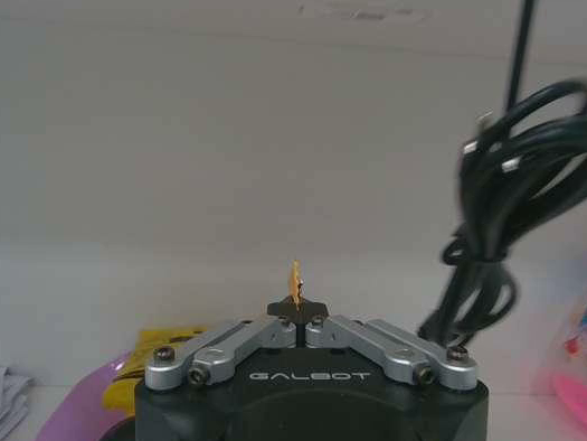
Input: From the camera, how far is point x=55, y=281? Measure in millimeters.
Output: 455 mm.
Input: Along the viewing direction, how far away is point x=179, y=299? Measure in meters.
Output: 0.48 m.
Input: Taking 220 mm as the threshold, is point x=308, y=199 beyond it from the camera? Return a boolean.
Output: True
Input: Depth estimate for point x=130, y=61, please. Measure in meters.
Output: 0.41 m.
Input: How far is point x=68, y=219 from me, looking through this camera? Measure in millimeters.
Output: 442 mm.
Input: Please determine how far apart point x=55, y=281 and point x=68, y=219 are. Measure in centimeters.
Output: 7 cm.
